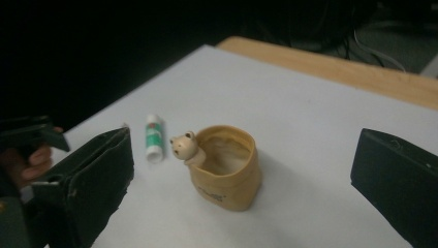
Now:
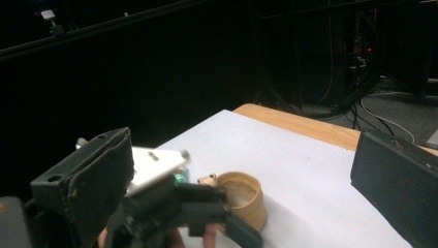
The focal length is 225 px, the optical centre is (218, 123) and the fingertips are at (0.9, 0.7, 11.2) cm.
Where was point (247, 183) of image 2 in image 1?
[237, 139]
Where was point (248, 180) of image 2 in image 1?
[238, 136]
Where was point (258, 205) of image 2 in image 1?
[252, 168]
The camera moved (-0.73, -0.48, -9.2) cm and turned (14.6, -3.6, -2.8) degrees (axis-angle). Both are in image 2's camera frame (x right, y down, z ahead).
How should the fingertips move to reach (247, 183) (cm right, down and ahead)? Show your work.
Match in image 1: (237, 139)
Lens distortion: small
Corrected for the turn = (237, 139) rotated by (-14.6, 3.6, 2.8) degrees = (250, 201)
Disparity in y = 201 - 183 = 18 px
Pixels from centre = 201 - 123 = 78 px
Depth = (focal length × move down - pixels from centre × move ahead) / disparity = (225 × (-0.48) - 78 × (-9.2)) / 18 = (-108 - (-717.6)) / 18 = 609.6 / 18 = 33.9 cm
Right of the camera = (x - centre x) × depth / focal length = (247 - 218) × 33.9 / 225 = 4.4 cm
Down from the camera = (y - centre y) × depth / focal length = (183 - 123) × 33.9 / 225 = 9.0 cm
Offset = (right, down, depth) - fingertips = (4.4, 9.0, 33.9) - (0.9, 0.7, 11.2) = (3.5, 8.3, 22.7) cm
Between the fingers? no
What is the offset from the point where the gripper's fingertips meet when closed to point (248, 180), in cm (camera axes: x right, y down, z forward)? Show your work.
Match in image 1: (238, 136)
Lens distortion: small
Corrected for the turn = (238, 136) rotated by (-14.6, 3.6, 2.8) degrees = (252, 197)
Disparity in y = 197 - 180 = 17 px
Pixels from centre = 197 - 123 = 74 px
Depth = (focal length × move down - pixels from centre × move ahead) / disparity = (225 × (-0.48) - 74 × (-9.2)) / 17 = (-108 - (-680.8)) / 17 = 572.8 / 17 = 33.7 cm
Right of the camera = (x - centre x) × depth / focal length = (248 - 218) × 33.7 / 225 = 4.5 cm
Down from the camera = (y - centre y) × depth / focal length = (180 - 123) × 33.7 / 225 = 8.5 cm
Offset = (right, down, depth) - fingertips = (4.5, 8.5, 33.7) - (0.9, 0.7, 11.2) = (3.6, 7.8, 22.5) cm
Between the fingers? no
